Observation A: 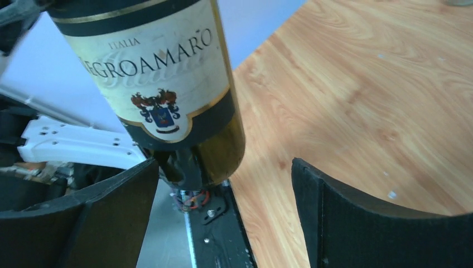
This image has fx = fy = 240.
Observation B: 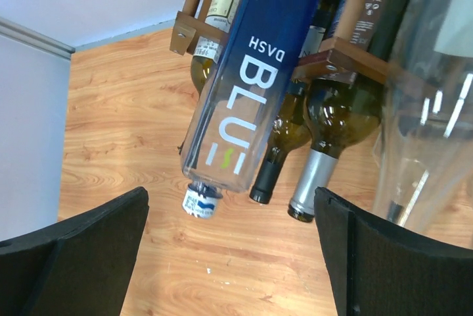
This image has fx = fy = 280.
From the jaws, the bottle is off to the right as seen in the photo.
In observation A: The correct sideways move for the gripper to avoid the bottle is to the right.
